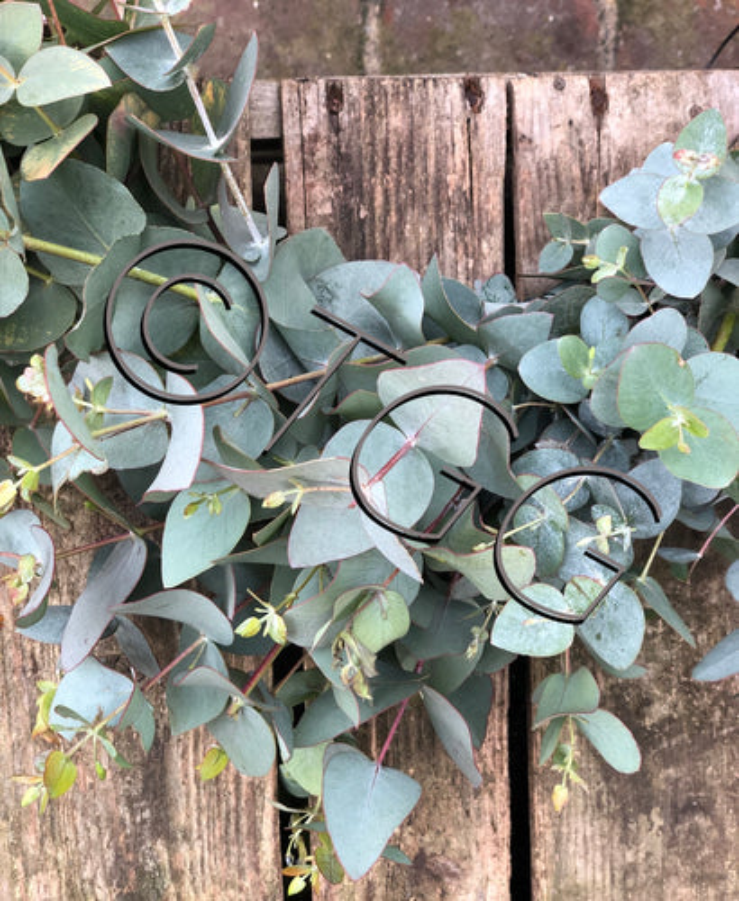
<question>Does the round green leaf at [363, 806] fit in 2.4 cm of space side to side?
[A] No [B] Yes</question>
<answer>A</answer>
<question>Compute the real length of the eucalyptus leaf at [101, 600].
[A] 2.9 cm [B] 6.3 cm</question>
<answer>B</answer>
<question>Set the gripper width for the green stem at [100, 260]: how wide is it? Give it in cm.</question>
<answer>0.4 cm</answer>
